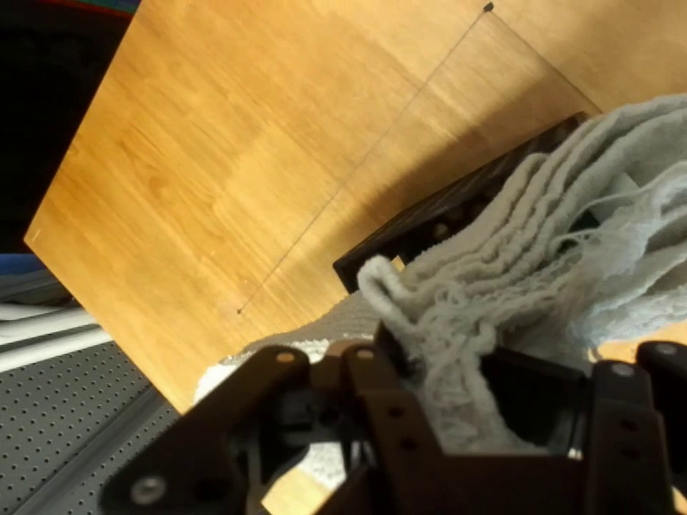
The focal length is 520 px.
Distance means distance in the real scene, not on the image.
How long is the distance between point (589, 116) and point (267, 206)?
24.2cm

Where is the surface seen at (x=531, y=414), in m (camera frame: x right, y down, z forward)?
(0.034, 0.029, 0.098)

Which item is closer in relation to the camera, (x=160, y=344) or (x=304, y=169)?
(x=304, y=169)

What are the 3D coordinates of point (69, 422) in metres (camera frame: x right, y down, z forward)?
(-0.555, 0.335, 1.030)

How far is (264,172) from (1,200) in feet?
1.345

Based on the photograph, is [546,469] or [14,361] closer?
[546,469]

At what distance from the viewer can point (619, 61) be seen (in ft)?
1.052

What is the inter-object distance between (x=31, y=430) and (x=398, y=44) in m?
1.014

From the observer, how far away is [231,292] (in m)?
0.474

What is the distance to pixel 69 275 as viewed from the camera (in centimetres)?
55.2

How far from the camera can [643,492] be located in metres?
0.077

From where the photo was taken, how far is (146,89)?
449mm

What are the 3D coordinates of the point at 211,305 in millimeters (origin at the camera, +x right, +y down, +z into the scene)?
(-125, 45, 488)

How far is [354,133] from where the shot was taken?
0.391 metres

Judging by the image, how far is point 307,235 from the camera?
1.409ft

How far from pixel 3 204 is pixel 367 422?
2.306ft

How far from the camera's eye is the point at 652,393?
0.116 m

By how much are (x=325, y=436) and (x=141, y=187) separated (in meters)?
0.418

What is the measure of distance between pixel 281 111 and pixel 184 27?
0.108 m

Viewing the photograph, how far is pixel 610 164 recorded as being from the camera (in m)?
0.154

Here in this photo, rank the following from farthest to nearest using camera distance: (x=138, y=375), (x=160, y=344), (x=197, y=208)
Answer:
(x=138, y=375), (x=160, y=344), (x=197, y=208)

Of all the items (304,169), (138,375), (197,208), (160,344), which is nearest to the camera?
(304,169)

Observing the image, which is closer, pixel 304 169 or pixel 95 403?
pixel 304 169
